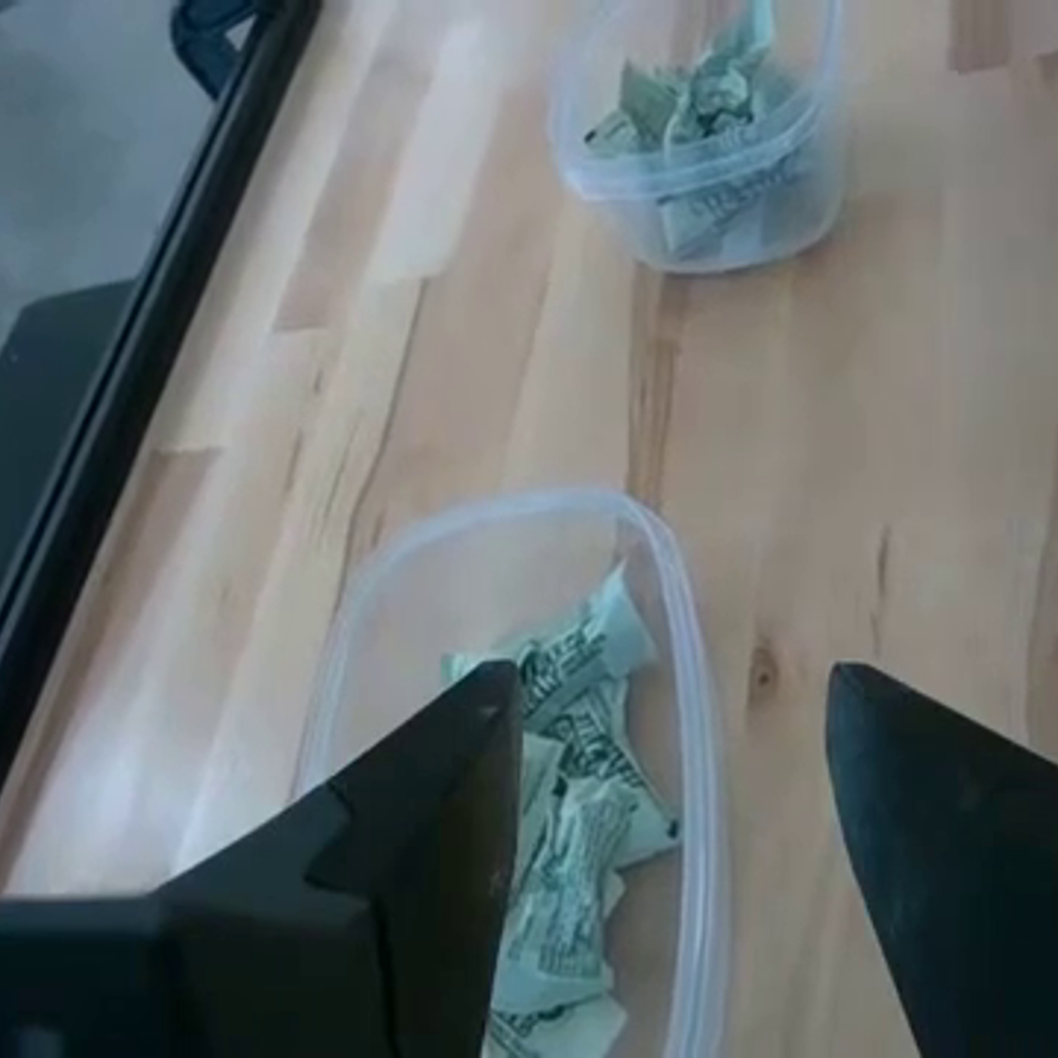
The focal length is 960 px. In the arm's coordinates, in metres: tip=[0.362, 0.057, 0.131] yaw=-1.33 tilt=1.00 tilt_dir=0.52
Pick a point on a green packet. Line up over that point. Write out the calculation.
Green packet: at (586, 650)
Where the gripper would land: (867, 921)
Error right in the image ≈ -0.052 m
Error up in the image ≈ 0.061 m
Image right, in the arm's axes = (cos(yaw), sin(yaw)) = (cos(-1.33), sin(-1.33)) = (0.238, -0.971)
Image up, in the arm's axes = (-sin(yaw), cos(yaw)) = (0.971, 0.238)
Move = error right · image right + error up · image up = -0.052 · (0.238, -0.971) + 0.061 · (0.971, 0.238) = (0.047, 0.065) m
Goal = tip + move = (0.362, 0.057) + (0.047, 0.065) = (0.409, 0.122) m
Distance to move = √(0.047² + 0.065²) = 0.080 m
Lined up to begin with (within 0.02 m)? 0.080 ≥ 0.02, so no
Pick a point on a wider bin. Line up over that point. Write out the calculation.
Wider bin: at (495, 568)
Where the gripper would land: (867, 921)
Error right in the image ≈ -0.093 m
Error up in the image ≈ 0.108 m
Image right, in the arm's axes = (cos(yaw), sin(yaw)) = (cos(-1.33), sin(-1.33)) = (0.238, -0.971)
Image up, in the arm's axes = (-sin(yaw), cos(yaw)) = (0.971, 0.238)
Move = error right · image right + error up · image up = -0.093 · (0.238, -0.971) + 0.108 · (0.971, 0.238) = (0.083, 0.116) m
Goal = tip + move = (0.362, 0.057) + (0.083, 0.116) = (0.445, 0.173) m
Distance to move = √(0.083² + 0.116²) = 0.143 m
Lined up to begin with (within 0.02 m)? 0.143 ≥ 0.02, so no
